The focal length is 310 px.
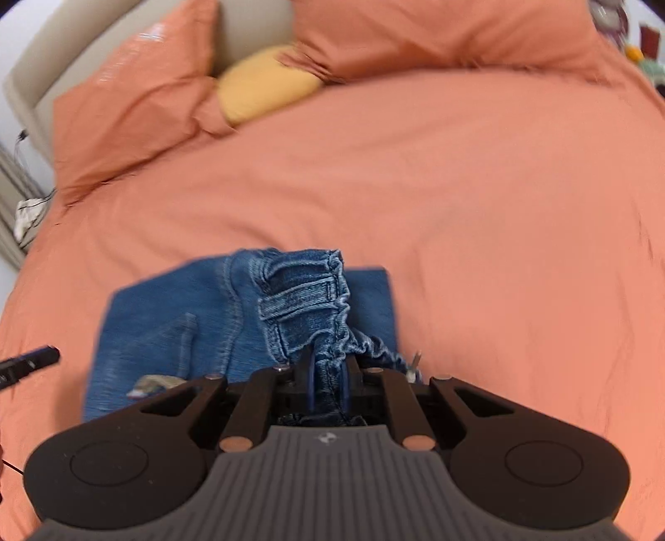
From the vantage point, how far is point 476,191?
0.924 feet

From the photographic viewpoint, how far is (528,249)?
0.234 m

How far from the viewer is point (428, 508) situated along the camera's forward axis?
38 mm

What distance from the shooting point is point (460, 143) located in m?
0.322

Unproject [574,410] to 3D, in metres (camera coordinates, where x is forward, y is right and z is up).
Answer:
(0.158, 0.183, -0.099)

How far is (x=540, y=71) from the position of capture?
38.7 centimetres

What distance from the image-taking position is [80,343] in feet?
1.148

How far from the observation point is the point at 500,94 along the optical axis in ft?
1.194

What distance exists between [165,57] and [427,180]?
587 millimetres

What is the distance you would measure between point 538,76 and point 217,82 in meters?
0.671

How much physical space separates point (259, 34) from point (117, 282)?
2.069 ft

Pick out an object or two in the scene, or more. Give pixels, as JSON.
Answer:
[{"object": "bunched waistband", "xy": [308, 300]}, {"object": "jeans", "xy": [175, 325]}]

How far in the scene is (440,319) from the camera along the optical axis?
0.231 meters

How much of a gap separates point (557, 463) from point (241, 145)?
0.529m

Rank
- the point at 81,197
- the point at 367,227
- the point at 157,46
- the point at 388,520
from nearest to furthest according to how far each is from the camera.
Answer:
the point at 388,520, the point at 367,227, the point at 157,46, the point at 81,197

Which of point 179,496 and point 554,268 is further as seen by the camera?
point 554,268

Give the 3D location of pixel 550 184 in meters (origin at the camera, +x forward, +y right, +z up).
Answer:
(0.258, 0.239, 0.100)

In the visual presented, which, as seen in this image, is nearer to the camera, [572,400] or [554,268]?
[572,400]
